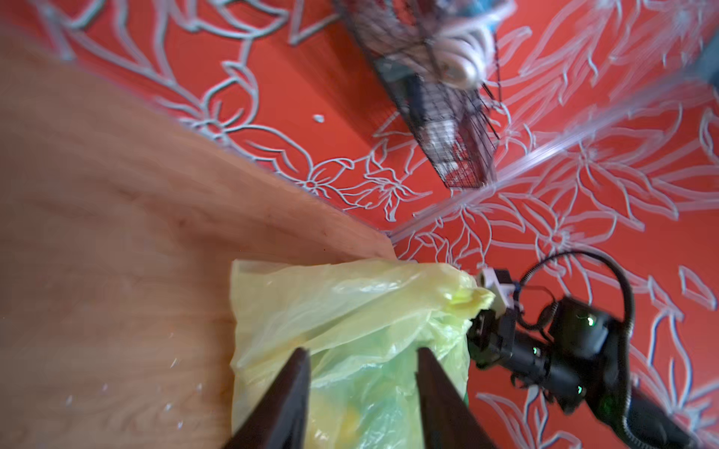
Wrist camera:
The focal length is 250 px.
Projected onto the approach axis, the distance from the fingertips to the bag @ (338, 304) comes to 0.101 meters.
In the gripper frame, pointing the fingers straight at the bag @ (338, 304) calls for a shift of 0.022 meters left and 0.074 meters down.
